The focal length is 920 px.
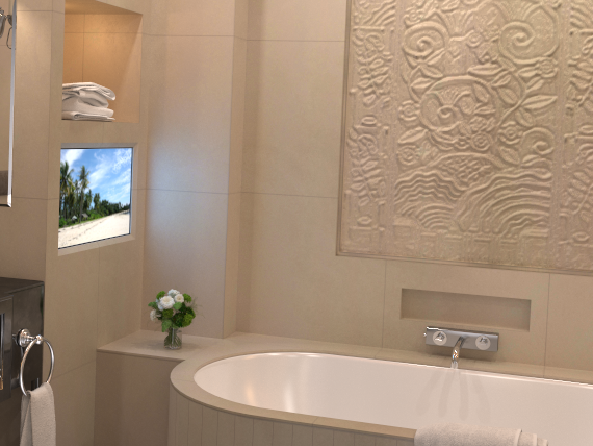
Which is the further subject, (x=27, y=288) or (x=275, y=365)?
(x=275, y=365)

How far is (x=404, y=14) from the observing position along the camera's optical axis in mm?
3684

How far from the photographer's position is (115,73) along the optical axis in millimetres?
3790

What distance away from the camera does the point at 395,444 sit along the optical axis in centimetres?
272

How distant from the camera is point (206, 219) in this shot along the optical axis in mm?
3810

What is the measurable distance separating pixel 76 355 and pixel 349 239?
1.18 m

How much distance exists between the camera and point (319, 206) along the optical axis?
382cm

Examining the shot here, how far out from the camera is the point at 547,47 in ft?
11.6

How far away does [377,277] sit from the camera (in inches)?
149

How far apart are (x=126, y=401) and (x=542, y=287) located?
65.4 inches

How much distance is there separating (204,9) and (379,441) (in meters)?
1.91

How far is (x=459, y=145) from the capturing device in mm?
3666

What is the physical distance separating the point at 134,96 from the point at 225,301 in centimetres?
92

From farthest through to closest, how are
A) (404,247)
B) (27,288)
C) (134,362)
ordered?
(404,247) → (134,362) → (27,288)

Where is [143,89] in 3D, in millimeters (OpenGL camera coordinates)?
(-634, 553, -3785)

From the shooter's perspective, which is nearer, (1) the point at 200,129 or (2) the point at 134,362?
(2) the point at 134,362

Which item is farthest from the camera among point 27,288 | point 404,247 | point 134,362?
point 404,247

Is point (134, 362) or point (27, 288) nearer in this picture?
point (27, 288)

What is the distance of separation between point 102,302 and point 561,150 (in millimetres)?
1868

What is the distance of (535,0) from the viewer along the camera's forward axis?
353cm

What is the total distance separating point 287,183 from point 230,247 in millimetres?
356

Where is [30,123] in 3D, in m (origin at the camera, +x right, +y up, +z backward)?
(-0.91, 0.34, -3.15)

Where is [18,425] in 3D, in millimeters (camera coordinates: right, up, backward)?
(-975, -708, -3259)
